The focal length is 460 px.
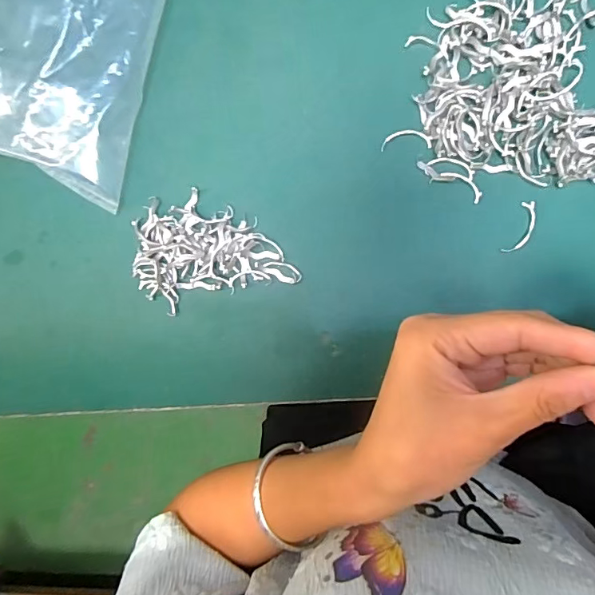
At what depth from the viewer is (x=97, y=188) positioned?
0.350m

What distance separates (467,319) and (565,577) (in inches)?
5.72

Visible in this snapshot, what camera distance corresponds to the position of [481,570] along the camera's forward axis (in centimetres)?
21.6

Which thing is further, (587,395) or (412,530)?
(412,530)

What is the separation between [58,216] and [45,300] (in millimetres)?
70

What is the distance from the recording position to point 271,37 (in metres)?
0.342

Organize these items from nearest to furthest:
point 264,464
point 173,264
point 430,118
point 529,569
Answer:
1. point 529,569
2. point 264,464
3. point 430,118
4. point 173,264

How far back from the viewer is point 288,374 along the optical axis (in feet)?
1.124

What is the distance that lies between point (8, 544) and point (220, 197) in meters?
1.329

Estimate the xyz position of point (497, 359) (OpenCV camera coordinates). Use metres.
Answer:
(0.089, 0.028, 0.198)

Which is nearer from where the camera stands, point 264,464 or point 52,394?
point 264,464

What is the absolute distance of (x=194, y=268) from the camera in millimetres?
349

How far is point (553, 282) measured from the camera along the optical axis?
1.009 ft

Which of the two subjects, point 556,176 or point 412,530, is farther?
point 556,176

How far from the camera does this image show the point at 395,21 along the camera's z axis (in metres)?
0.324

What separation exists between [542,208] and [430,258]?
8.0cm

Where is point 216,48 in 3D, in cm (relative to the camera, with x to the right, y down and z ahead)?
(-5.9, -18.0, 34.6)

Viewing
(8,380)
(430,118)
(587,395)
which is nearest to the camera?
(587,395)

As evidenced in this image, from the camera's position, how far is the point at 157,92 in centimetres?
34.9

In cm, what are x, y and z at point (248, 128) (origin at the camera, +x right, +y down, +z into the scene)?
(-3.5, -12.3, 34.7)

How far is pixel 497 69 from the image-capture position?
0.998ft

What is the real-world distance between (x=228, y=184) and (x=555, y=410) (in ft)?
0.880

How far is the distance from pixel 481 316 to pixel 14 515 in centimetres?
145.7
